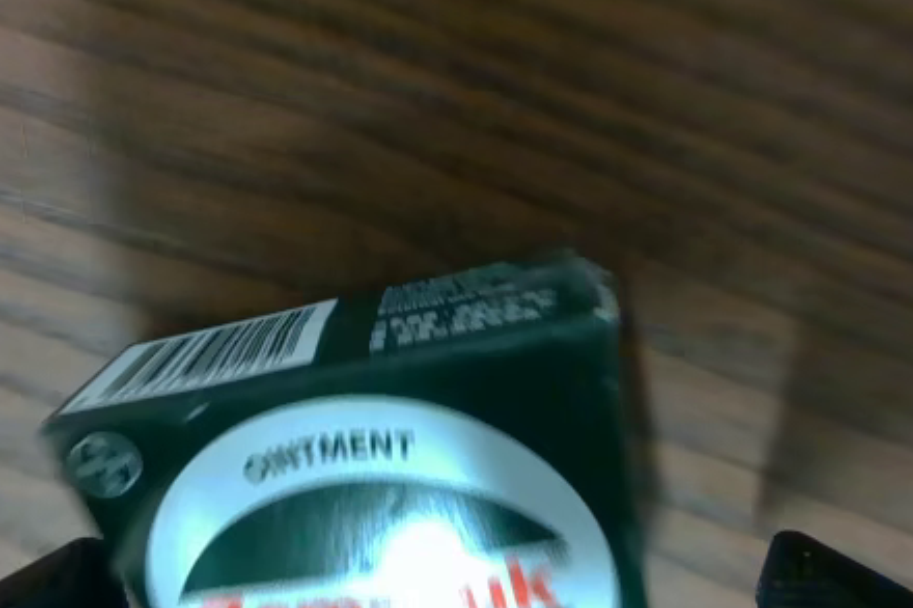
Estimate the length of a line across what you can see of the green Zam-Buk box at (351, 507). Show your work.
True size: about 6.0 cm
Opposite edges: (105, 534), (627, 478)
Size in pixels = sqrt((627 - 105)^2 + (534 - 478)^2) = 525 px
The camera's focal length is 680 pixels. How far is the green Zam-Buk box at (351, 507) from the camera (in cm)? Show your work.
Depth = focal length * true size / size in pixels = 680 * 6.0 / 525 = 7.8 cm
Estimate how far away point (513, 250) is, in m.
0.09
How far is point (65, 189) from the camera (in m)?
0.09
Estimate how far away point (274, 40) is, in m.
0.08
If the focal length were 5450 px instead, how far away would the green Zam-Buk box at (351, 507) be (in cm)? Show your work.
Depth = focal length * true size / size in pixels = 5450 * 6.0 / 525 = 62.3 cm
